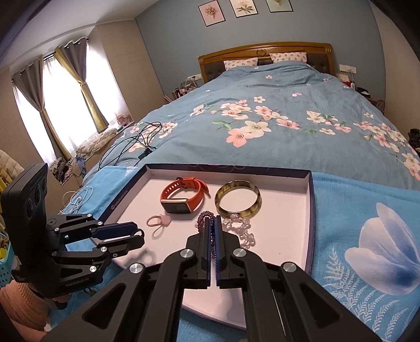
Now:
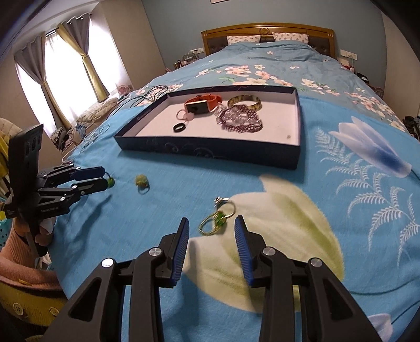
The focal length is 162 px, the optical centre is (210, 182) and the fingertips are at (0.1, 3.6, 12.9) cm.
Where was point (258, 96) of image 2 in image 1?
[257, 183]
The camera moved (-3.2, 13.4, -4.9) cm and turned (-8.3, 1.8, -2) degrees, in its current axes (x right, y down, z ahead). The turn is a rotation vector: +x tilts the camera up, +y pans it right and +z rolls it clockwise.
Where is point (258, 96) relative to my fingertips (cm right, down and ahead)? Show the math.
Match in image 1: (257, 183)
Lens distortion: too large to triangulate
Depth by eye ≈ 26.8 cm
Right of the camera ≈ 9.1 cm
Down from the camera ≈ -16.5 cm
From the fingertips = (right, down, depth) − fingertips = (9.1, -16.5, 26.8) − (0.1, 3.6, 12.9) = (9.0, -20.1, 13.9) cm
Between the fingers? no
